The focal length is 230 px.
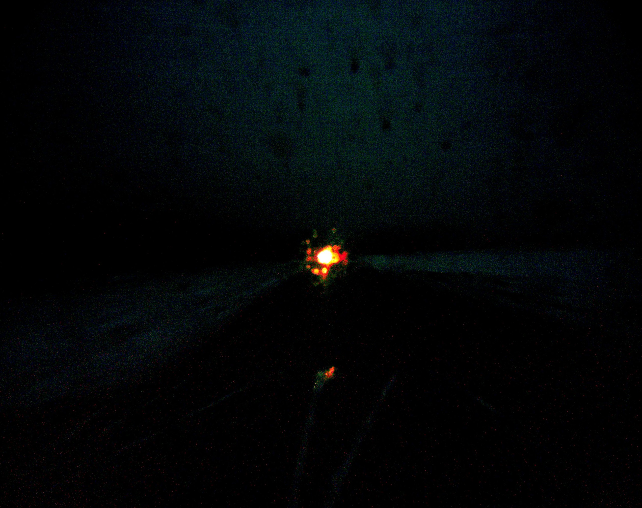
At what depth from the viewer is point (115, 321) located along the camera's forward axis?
914cm

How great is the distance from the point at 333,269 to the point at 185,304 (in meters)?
15.6

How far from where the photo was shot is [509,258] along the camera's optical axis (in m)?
27.1

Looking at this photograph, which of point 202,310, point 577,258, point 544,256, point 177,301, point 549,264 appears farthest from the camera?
point 544,256

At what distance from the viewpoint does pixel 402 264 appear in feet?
99.1

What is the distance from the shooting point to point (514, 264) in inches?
763

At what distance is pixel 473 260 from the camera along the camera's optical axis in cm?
2685

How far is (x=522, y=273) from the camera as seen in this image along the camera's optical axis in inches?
509

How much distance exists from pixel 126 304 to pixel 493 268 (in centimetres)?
2501

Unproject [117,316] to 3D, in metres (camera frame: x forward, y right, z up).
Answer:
(10.00, -9.09, -2.64)

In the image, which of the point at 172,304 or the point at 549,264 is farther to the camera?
the point at 549,264

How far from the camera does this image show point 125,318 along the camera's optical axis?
9.43 meters

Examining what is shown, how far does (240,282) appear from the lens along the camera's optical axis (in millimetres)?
20209

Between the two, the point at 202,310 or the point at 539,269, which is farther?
the point at 539,269

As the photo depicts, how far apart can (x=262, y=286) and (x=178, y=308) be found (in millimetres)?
4894

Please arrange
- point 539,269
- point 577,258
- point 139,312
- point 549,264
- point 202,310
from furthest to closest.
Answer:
point 577,258, point 549,264, point 539,269, point 139,312, point 202,310

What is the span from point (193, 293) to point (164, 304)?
13.1ft

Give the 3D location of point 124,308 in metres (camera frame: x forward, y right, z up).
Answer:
(11.73, -10.26, -2.69)

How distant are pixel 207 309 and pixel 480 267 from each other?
19.7m

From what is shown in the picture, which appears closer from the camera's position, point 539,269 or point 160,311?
point 160,311

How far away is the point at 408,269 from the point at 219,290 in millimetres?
17646

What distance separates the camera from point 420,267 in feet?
74.9

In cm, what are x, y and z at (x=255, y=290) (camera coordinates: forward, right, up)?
(1290, -383, -194)
